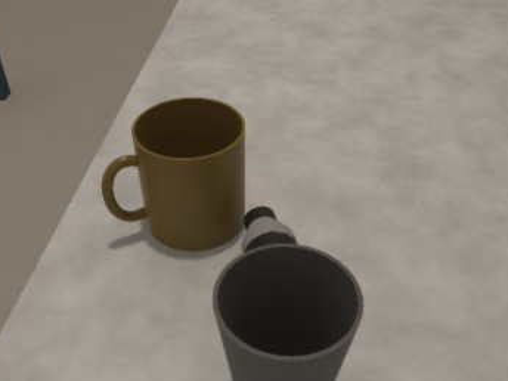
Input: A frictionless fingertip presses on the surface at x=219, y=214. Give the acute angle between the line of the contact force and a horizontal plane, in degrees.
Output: 1
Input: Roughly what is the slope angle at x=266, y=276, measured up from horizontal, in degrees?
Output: 83
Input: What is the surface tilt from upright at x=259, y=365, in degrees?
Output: 7
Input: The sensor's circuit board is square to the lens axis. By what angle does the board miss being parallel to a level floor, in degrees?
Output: 51
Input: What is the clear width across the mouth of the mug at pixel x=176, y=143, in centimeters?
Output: 9.3
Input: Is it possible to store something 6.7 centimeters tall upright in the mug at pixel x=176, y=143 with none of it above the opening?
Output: Yes
